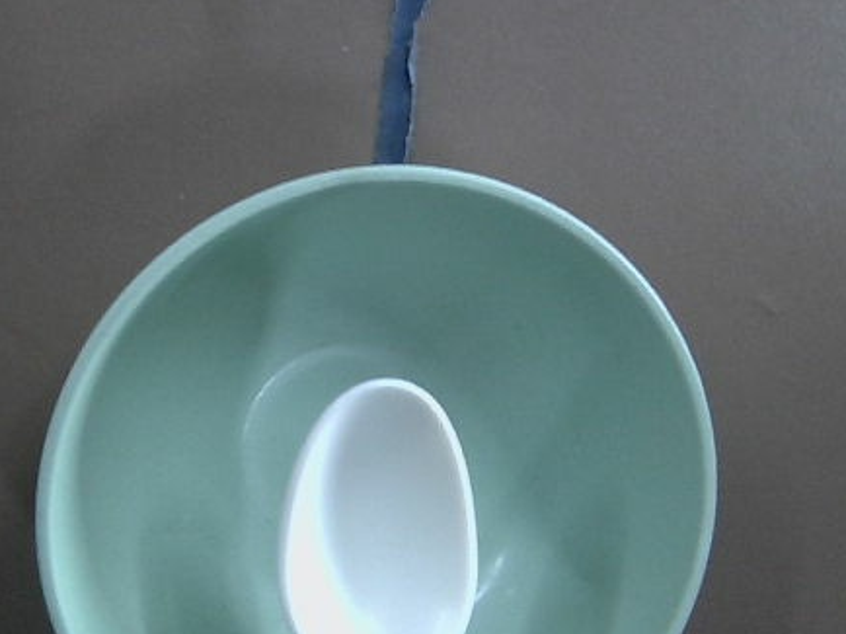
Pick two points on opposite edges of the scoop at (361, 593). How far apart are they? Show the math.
Actual span ~ 3.5 cm
Edge pixels: (281, 593), (474, 593)
Apparent span = 474 - 281 = 193 px
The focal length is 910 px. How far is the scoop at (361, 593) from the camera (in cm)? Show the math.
Distance = focal length * actual span / apparent span = 910 * 3.5 / 193 = 16.5 cm
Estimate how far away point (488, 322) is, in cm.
21.4
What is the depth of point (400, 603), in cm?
16.6
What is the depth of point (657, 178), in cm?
23.6
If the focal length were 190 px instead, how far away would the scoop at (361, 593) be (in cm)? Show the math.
Distance = focal length * actual span / apparent span = 190 * 3.5 / 193 = 3.4 cm
